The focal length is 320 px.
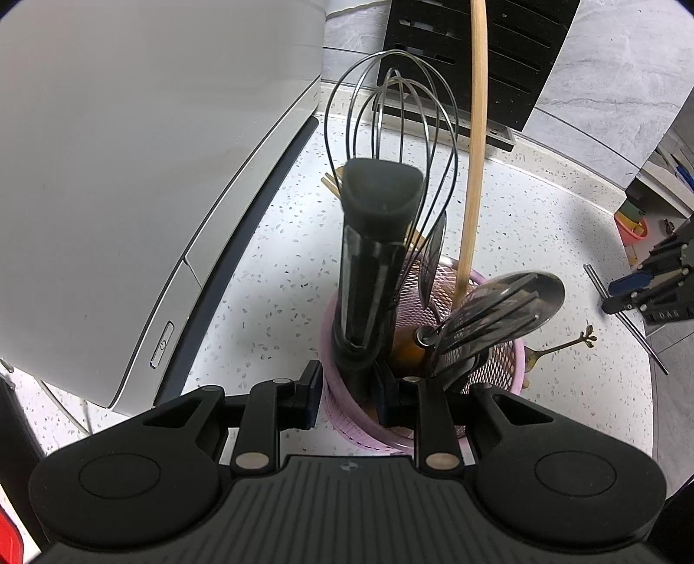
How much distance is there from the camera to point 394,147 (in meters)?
0.349

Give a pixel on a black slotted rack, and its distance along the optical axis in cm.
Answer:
(518,59), 21.2 cm

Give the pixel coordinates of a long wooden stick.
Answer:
(475, 143)

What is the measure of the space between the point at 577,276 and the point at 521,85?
208 mm

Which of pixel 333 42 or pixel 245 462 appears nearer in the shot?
pixel 245 462

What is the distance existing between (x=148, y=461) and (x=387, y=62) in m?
0.344

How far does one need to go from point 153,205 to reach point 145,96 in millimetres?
54

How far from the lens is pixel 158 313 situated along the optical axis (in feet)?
0.524

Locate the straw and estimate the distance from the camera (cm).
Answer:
(603,288), 28.0 cm

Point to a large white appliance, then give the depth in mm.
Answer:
[143,165], 112 mm

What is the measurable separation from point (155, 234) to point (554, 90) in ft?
1.358

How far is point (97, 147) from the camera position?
0.266ft

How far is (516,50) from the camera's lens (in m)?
0.204

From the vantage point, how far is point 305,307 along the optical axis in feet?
0.781

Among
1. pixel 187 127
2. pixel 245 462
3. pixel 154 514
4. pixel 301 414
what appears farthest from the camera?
pixel 187 127

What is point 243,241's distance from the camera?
0.259 m

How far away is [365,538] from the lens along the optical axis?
0.042 meters

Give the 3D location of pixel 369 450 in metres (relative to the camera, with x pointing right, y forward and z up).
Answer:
(0.014, 0.190, -0.103)

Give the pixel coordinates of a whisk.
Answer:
(402,130)

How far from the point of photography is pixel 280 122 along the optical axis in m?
0.254

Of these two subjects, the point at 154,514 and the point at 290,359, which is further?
the point at 290,359

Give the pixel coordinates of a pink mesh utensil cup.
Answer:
[498,368]

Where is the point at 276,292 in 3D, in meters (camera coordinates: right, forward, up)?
(-0.054, 0.242, -0.001)
